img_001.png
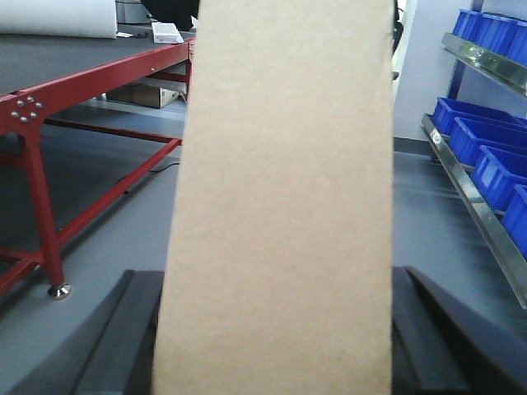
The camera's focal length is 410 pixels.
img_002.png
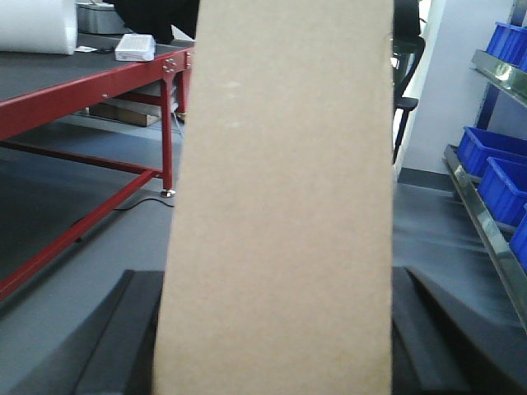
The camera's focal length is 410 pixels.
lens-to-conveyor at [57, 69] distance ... 1.5 metres
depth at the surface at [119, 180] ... 2.4 metres
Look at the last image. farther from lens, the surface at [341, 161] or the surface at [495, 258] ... the surface at [495, 258]
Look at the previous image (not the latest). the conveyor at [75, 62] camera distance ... 1.6 metres
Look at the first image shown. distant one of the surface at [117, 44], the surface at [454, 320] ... the surface at [117, 44]
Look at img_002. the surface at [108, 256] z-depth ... 1.8 metres
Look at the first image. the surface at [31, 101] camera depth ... 1.2 metres
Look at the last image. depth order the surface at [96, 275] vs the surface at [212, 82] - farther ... the surface at [96, 275]
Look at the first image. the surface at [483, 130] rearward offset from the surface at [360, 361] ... 2.2 metres
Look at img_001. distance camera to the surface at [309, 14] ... 0.1 metres
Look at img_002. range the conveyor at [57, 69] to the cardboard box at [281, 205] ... 1.7 metres
